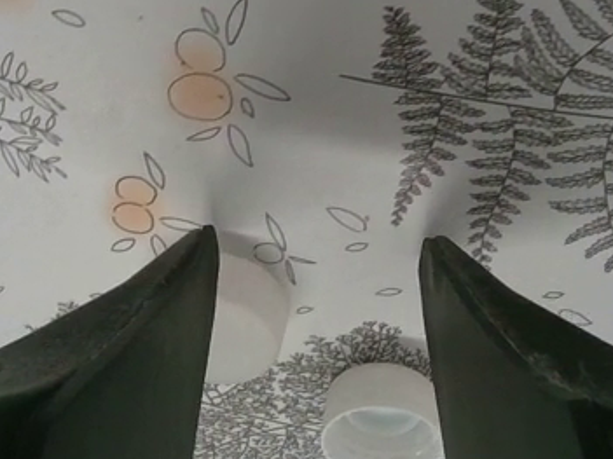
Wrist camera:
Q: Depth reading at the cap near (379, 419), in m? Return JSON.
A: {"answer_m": 0.184}
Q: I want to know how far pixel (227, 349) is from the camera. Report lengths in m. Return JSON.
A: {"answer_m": 0.178}
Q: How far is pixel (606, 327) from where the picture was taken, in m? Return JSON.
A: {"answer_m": 0.163}
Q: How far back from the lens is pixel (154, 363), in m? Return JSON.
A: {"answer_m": 0.098}
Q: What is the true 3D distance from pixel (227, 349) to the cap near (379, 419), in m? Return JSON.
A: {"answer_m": 0.044}
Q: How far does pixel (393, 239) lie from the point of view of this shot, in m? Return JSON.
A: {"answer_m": 0.152}
